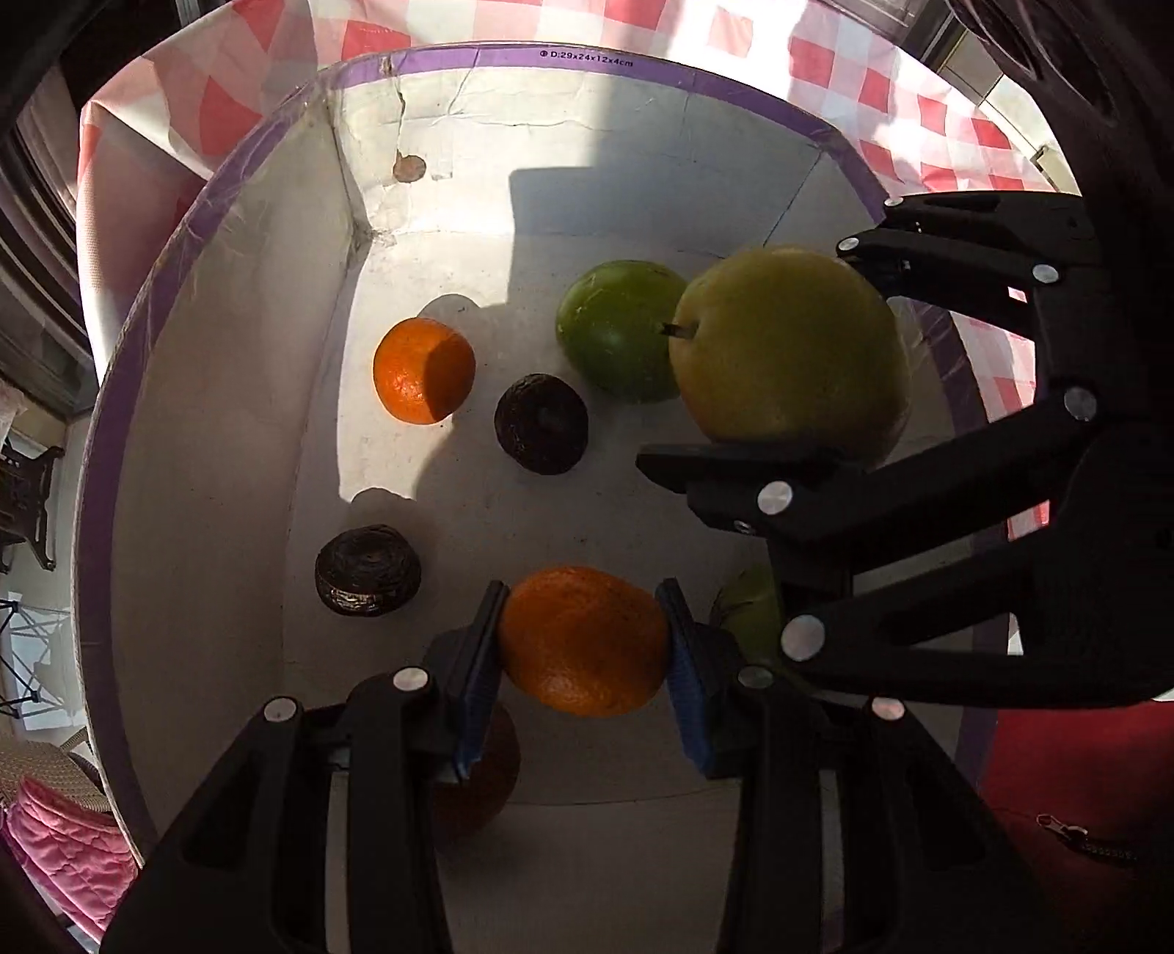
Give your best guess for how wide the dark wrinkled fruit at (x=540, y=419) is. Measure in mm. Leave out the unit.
40
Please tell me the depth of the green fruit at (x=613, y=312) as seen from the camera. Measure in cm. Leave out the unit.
16.1
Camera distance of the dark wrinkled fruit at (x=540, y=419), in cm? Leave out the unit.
17.6
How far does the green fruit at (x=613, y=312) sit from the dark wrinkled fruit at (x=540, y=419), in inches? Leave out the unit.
2.0
